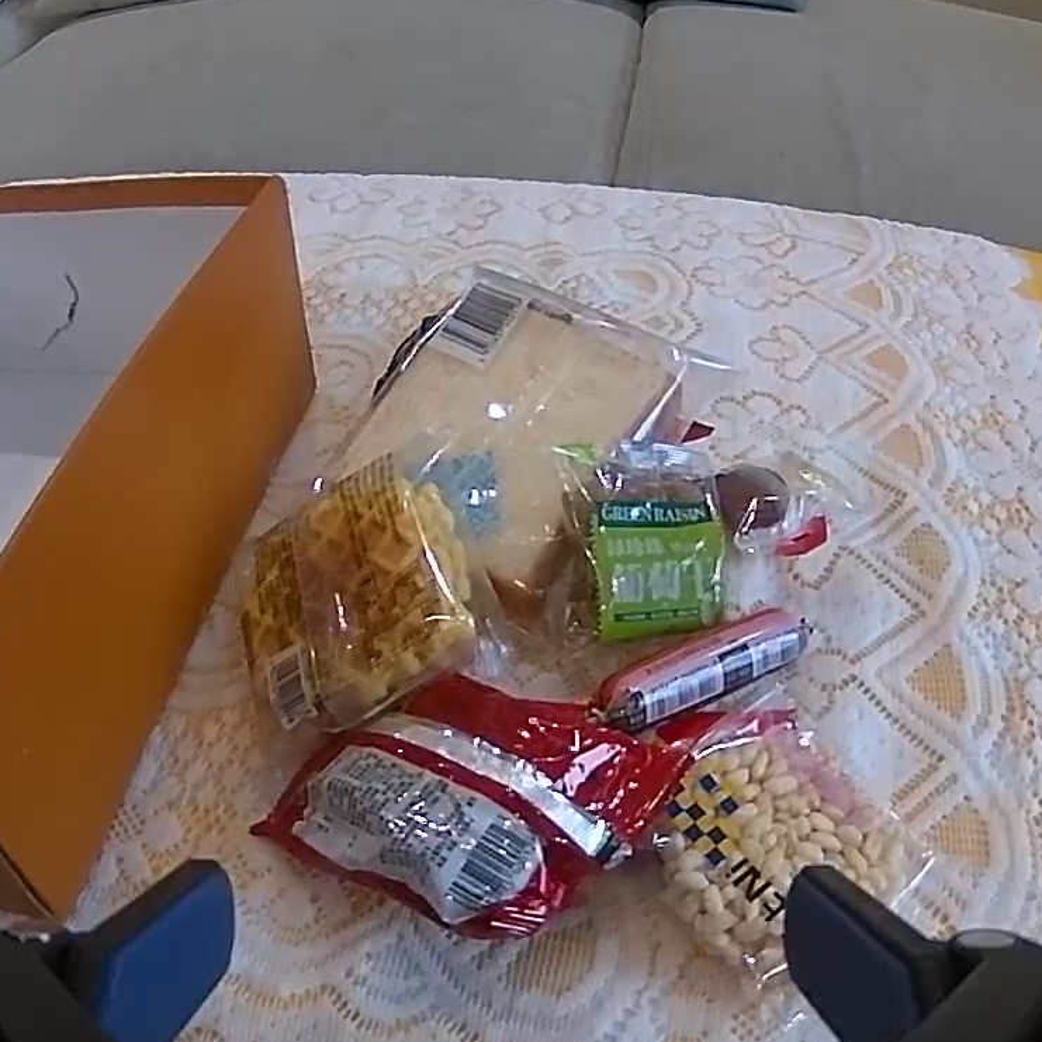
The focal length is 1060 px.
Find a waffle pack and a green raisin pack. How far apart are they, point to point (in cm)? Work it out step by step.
Waffle pack: at (362, 595), depth ≈ 35.6 cm
Green raisin pack: at (657, 567), depth ≈ 37.3 cm
Offset across the image ≈ 10.3 cm
Depth offset = 37.3 - 35.6 = 1.7 cm
Distance = sqrt(offset across the image^2 + depth offset^2) = sqrt(10.3^2 + 1.7^2) = 10.4 cm
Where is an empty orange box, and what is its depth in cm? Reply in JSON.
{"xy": [193, 468], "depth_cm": 37.6}
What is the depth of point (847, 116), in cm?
73.1
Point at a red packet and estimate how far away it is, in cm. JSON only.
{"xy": [446, 806], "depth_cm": 30.6}
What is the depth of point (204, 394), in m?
0.38
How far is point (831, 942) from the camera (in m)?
0.12
